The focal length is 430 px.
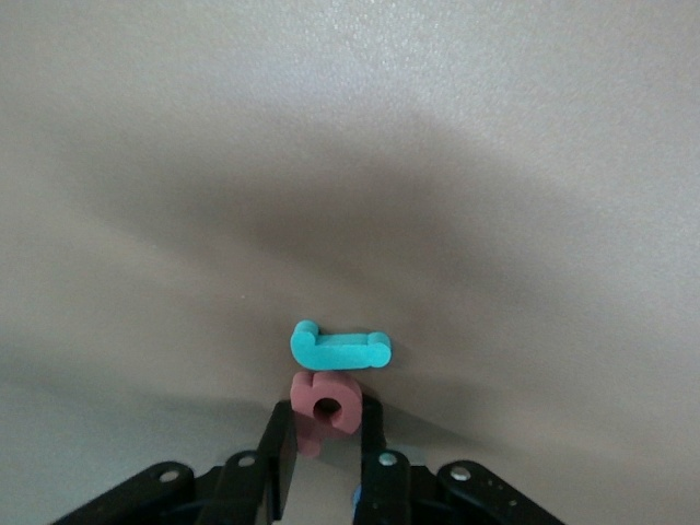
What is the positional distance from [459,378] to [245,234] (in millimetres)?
88

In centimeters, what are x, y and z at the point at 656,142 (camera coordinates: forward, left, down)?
(12.2, -8.8, -3.6)

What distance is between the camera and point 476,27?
11.3 centimetres

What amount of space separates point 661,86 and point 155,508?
0.171 m

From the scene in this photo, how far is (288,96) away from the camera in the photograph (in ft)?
0.393

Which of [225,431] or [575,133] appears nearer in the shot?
[575,133]

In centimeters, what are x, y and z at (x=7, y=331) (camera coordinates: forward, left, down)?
(14.6, 12.0, 2.2)

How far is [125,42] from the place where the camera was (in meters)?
0.116

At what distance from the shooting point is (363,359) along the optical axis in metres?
0.134

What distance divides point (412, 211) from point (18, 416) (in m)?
0.164

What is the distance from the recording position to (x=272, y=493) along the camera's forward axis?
0.124 m

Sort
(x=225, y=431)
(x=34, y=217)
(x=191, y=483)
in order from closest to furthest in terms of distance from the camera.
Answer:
(x=191, y=483) < (x=34, y=217) < (x=225, y=431)

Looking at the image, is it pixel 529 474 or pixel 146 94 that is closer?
pixel 146 94

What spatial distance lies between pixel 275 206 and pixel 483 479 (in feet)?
0.312

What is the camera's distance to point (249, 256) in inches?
5.34

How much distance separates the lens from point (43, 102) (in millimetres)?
121

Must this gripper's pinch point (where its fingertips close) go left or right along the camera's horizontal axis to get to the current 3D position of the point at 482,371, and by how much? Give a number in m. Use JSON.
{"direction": "right", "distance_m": 0.056}

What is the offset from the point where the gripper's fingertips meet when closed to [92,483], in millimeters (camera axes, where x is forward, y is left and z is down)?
(4, 94, 25)

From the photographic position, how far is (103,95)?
0.121 m

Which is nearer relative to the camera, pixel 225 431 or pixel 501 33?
pixel 501 33

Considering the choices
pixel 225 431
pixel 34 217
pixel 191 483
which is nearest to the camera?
pixel 191 483

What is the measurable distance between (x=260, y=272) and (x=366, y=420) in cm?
6.2

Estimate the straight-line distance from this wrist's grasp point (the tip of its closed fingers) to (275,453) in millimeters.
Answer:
42

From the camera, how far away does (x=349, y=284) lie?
0.453 feet

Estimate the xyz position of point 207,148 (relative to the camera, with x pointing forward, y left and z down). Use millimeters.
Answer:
(125, 43, -35)

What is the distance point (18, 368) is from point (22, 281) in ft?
0.114

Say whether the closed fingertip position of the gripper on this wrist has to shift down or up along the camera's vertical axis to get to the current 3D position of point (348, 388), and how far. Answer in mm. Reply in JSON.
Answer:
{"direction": "up", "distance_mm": 22}
